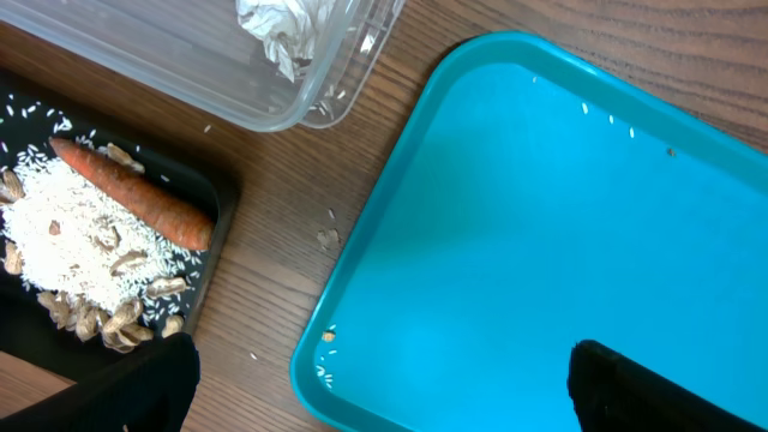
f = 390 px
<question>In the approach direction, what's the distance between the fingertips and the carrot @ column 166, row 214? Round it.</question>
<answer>15 cm</answer>
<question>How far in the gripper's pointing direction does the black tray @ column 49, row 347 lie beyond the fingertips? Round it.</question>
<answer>16 cm</answer>
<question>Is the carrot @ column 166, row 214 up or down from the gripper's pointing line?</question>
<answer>down</answer>
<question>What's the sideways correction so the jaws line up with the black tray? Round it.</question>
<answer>left: 27 cm</answer>
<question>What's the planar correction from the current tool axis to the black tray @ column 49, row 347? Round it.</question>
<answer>left: 27 cm, down: 16 cm</answer>
